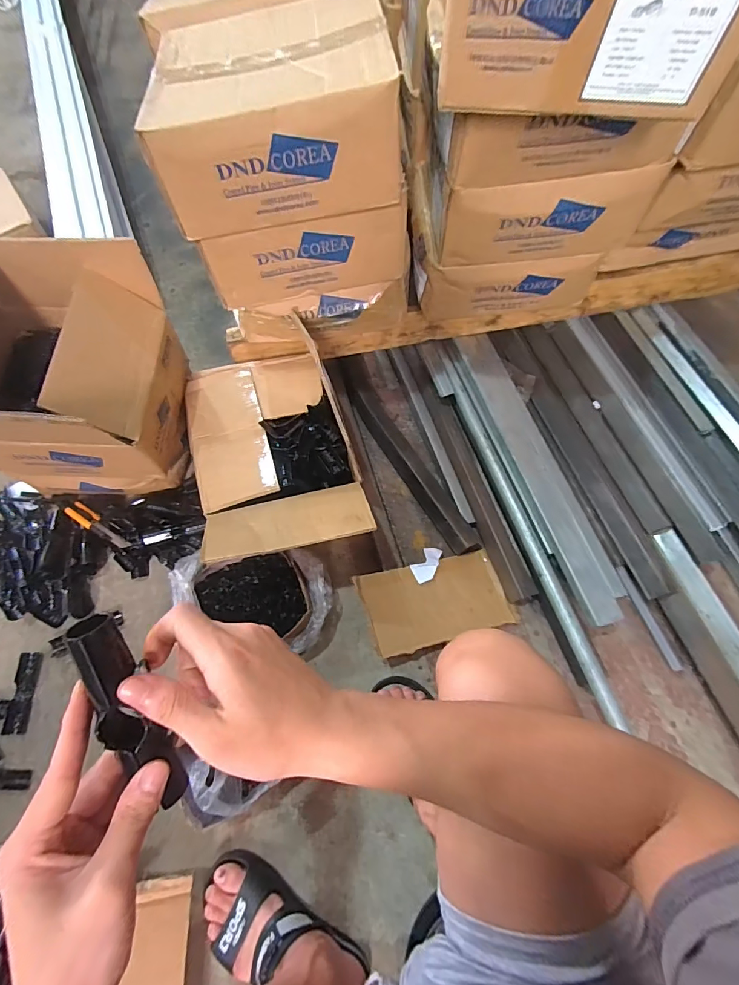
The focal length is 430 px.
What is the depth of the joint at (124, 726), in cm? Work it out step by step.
Edge pixels: (78, 621), (170, 808)
Actual size ≈ 12.9 cm
Apparent size = √((170 - 78)² + (808 - 621)²) = 208 px
Distance from the camera = focal length × actual size / apparent size = 430 × 12.9 / 208 = 26.7 cm
